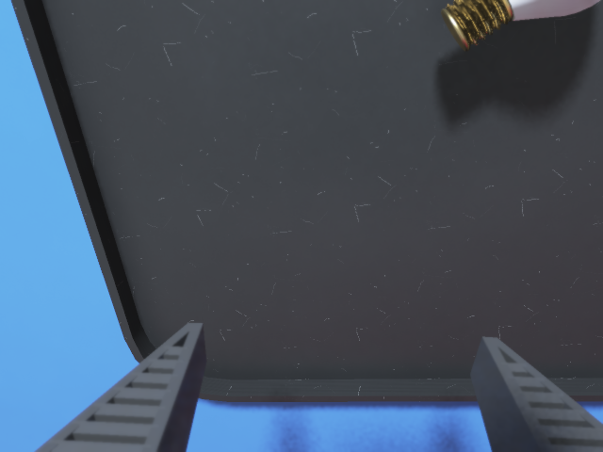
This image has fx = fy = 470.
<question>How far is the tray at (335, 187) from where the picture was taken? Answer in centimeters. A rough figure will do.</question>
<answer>approximately 17 cm</answer>
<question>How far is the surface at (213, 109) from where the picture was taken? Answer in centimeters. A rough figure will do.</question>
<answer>approximately 16 cm</answer>
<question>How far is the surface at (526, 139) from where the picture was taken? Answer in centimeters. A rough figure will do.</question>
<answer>approximately 16 cm</answer>
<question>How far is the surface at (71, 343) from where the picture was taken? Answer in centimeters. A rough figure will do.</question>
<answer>approximately 22 cm</answer>
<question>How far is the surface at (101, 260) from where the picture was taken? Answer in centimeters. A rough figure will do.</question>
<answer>approximately 18 cm</answer>
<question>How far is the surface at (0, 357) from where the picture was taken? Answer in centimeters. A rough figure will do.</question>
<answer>approximately 23 cm</answer>
